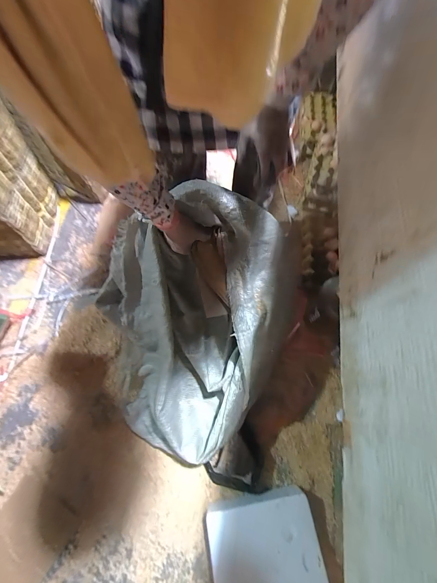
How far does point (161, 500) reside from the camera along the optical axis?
0.672 metres

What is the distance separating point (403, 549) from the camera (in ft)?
0.516

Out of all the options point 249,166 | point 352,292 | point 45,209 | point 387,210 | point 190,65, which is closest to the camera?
point 190,65

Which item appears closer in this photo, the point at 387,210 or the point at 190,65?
the point at 190,65

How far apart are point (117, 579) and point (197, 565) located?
7.65 inches

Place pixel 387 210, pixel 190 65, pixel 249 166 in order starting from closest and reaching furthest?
pixel 190 65 → pixel 387 210 → pixel 249 166

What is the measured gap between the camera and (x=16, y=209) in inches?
31.24

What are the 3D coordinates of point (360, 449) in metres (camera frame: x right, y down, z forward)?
(0.118, 0.132, 0.216)

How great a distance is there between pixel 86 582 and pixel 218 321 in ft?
2.288

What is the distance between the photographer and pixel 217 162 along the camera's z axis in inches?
43.71

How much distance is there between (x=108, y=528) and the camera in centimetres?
65.8

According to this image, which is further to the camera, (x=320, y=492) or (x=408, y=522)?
(x=320, y=492)

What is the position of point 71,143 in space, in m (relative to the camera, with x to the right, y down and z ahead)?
(-0.122, -0.123, 0.215)

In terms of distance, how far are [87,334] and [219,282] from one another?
0.509m

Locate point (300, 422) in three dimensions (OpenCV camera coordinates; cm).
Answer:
(23.5, 37.4, 74.1)

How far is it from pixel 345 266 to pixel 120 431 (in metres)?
0.732

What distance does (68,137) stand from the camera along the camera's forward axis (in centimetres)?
20.9

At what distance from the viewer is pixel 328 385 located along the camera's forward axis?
30.47 inches

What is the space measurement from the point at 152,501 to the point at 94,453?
0.651ft

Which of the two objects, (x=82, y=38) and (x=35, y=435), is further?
(x=35, y=435)

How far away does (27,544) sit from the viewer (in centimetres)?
63.9

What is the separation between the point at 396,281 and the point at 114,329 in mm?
801

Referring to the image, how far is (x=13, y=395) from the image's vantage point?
2.510ft
